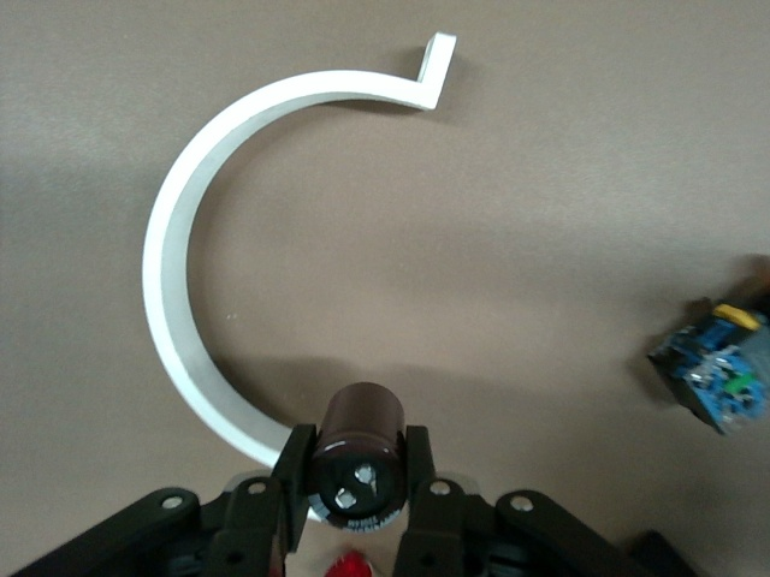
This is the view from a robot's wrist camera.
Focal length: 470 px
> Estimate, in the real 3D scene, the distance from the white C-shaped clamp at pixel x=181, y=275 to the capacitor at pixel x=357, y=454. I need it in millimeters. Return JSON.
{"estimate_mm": 107}
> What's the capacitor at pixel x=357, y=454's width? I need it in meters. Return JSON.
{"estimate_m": 0.027}
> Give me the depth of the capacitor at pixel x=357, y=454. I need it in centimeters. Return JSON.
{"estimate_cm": 12.9}
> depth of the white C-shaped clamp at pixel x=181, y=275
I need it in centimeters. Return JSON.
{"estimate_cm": 18.6}
